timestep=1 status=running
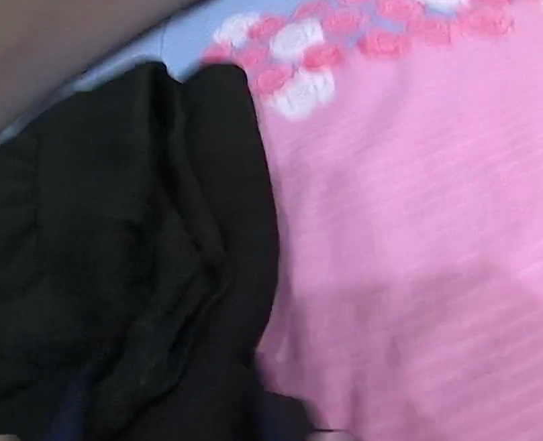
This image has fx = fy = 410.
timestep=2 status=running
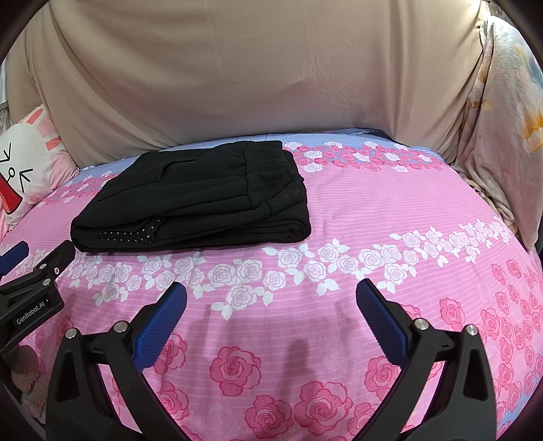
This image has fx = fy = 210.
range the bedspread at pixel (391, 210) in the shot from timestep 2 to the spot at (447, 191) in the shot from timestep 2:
19.0 centimetres.
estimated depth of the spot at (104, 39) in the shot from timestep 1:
31.8 centimetres.
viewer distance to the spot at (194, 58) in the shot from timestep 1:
27.7 centimetres.
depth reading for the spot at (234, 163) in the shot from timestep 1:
16.8 centimetres.
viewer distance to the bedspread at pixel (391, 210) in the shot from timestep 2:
24.8 centimetres.
